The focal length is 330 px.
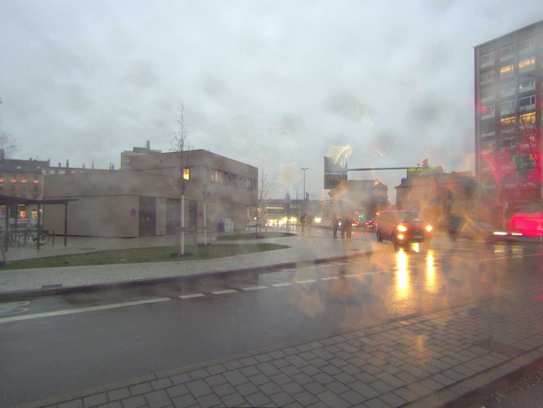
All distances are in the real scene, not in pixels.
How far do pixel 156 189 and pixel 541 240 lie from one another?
2838cm

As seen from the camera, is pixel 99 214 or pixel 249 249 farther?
pixel 99 214

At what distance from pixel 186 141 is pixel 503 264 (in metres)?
25.4

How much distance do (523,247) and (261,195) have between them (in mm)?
19682

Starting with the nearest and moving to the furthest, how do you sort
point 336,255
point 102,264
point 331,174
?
1. point 102,264
2. point 336,255
3. point 331,174

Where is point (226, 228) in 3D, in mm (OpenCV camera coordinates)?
(-4637, 2445, 34057)

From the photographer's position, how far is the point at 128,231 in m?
22.5

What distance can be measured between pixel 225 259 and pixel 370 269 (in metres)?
4.47

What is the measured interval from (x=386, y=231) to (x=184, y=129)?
13.5 m

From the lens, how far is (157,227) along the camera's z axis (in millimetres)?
25334

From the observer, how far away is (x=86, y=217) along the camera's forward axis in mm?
23686

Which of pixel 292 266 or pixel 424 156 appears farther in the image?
pixel 424 156

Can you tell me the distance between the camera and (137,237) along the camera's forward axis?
22680 millimetres

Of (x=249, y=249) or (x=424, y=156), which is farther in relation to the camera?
(x=424, y=156)

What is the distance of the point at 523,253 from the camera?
2562 cm

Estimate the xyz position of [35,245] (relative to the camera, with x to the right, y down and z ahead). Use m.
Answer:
(-12.21, 2.04, 16.58)

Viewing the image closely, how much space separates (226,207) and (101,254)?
21266 millimetres

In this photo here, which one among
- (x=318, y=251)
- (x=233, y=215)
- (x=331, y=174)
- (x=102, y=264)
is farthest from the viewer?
(x=233, y=215)

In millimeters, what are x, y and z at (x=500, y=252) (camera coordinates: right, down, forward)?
(17289, 3541, 26337)

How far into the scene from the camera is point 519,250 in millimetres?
25719

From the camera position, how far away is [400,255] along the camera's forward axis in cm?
1915

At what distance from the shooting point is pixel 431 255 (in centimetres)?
1871

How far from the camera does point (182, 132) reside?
13.3 m
